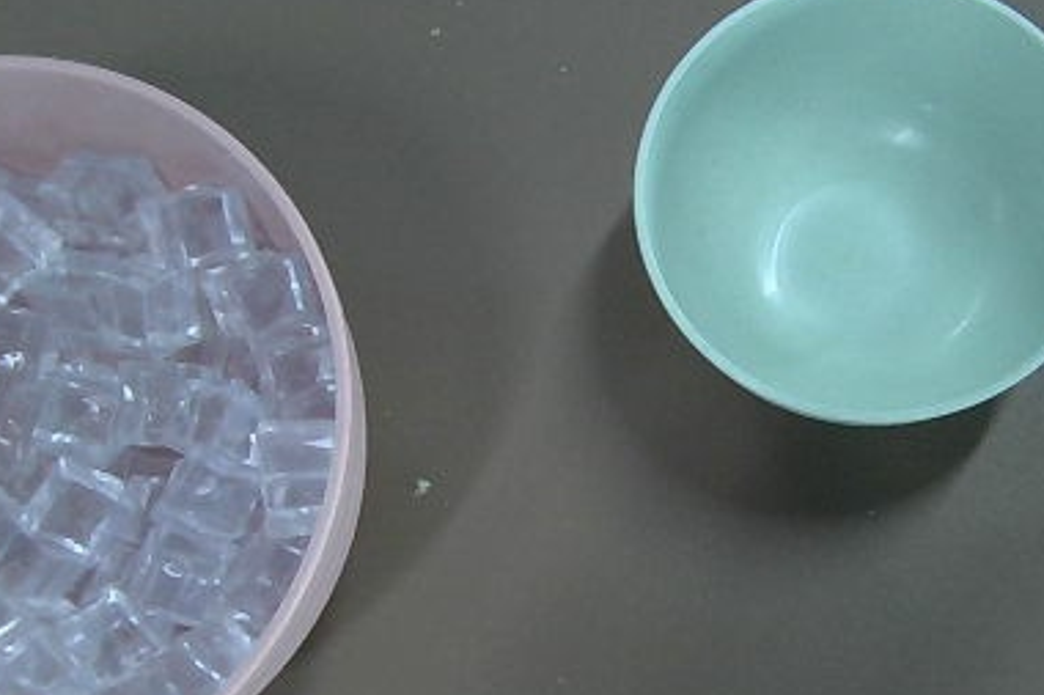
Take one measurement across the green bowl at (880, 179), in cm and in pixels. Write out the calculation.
Actual span ≈ 13.4 cm
Edge pixels: (711, 30), (1043, 362)
Apparent span = sqrt((1043 - 711)^2 + (362 - 30)^2) = 470 px
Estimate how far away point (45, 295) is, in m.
0.36
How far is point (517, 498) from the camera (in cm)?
39.9
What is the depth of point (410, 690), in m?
0.39
